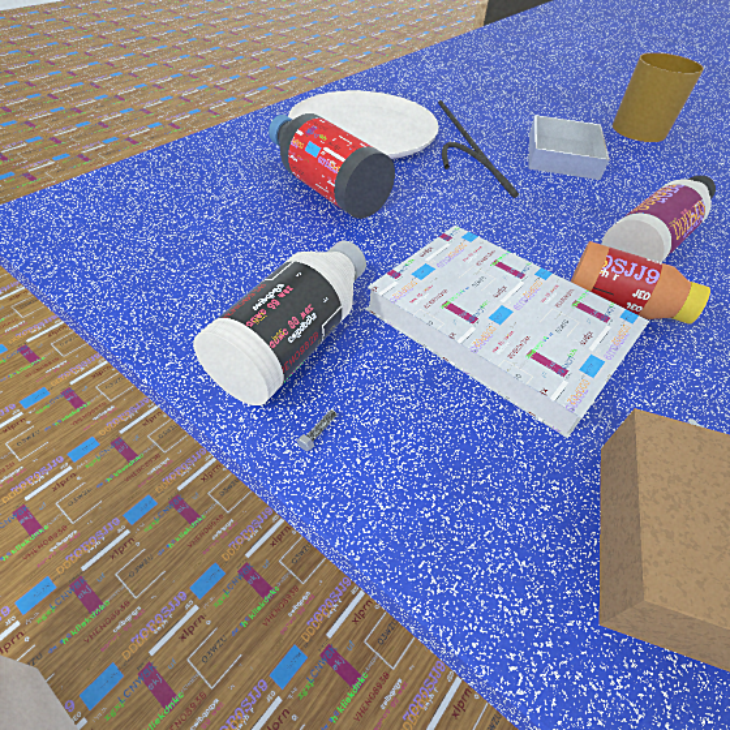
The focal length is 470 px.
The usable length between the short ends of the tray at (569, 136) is 0.09 m.
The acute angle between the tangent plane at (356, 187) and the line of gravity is 0 degrees.
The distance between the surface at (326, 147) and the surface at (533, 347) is 0.26 m.
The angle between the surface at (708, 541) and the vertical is 90 degrees.
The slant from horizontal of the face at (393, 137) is 0 degrees.
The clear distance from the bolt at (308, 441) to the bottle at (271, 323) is 0.03 m.
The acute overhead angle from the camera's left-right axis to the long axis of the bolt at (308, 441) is 55 degrees.
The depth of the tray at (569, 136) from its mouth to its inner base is 0.02 m.
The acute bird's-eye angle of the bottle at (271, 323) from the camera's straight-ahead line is 27 degrees.
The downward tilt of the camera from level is 49 degrees.
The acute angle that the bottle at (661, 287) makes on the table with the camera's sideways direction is 27 degrees.
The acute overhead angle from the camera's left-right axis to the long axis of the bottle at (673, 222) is 44 degrees.
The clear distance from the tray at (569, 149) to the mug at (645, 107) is 0.06 m.
